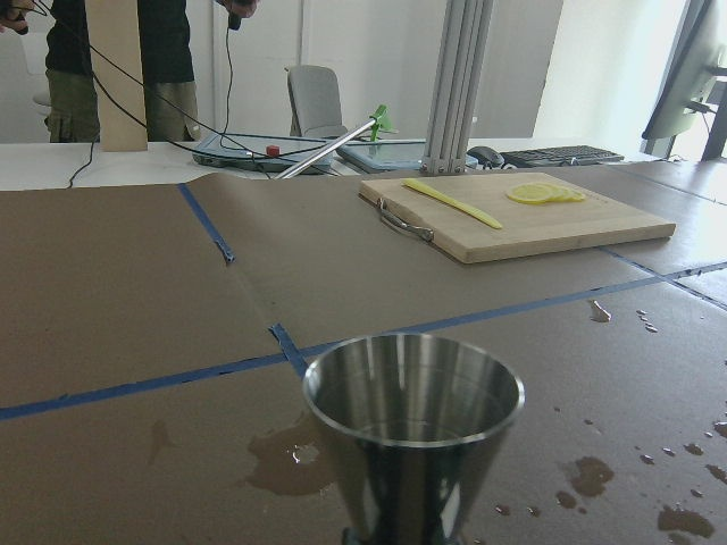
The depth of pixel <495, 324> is 16.5 in.
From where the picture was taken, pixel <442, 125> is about 30.5 in away.
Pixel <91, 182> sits 37.9 in from the camera.
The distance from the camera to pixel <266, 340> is 14.5 in.
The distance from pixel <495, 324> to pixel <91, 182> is 33.0 in.
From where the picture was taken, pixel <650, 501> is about 10.6 in away.
